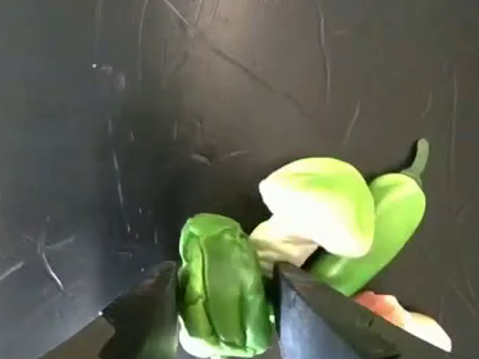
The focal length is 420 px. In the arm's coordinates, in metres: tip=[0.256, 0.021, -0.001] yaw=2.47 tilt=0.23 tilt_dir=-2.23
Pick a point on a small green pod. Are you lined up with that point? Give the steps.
Small green pod: pixel (224, 289)
Where the gripper would land: (230, 283)
Offset right in the picture ≈ -0.002 m
Offset up in the picture ≈ 0.004 m
Picture right, in the arm's axes = (cos(yaw), sin(yaw)) = (cos(2.47), sin(2.47)) = (-0.783, 0.622)
Picture up, in the arm's axes = (-sin(yaw), cos(yaw)) = (-0.622, -0.783)
Move = offset right × picture right + offset up × picture up = -0.002 × (-0.783, 0.622) + 0.004 × (-0.622, -0.783) = (-0.001, -0.004) m
New position = tip + move = (0.256, 0.021) + (-0.001, -0.004) = (0.255, 0.017) m
Length of the move = √((-0.001)² + (-0.004)²) = 0.004 m
Lined up (within 0.02 m)? 0.004 < 0.02, so yes
